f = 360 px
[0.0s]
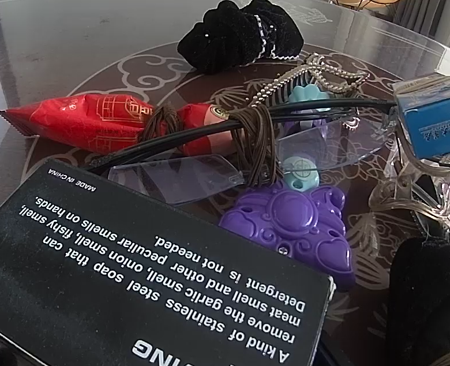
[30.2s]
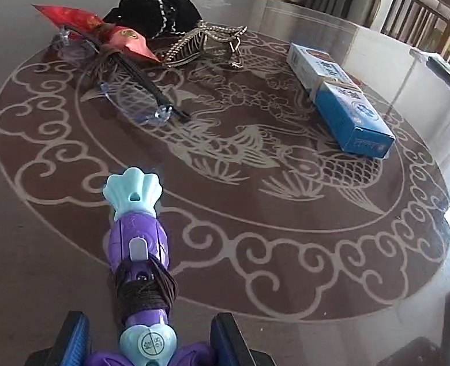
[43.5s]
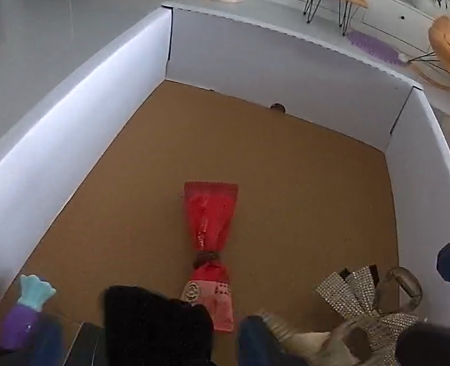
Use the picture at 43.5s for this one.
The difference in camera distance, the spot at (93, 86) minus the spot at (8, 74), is -1144mm.
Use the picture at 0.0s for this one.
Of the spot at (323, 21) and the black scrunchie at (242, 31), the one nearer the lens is the black scrunchie at (242, 31).
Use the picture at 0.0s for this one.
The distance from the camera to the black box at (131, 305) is 65mm.
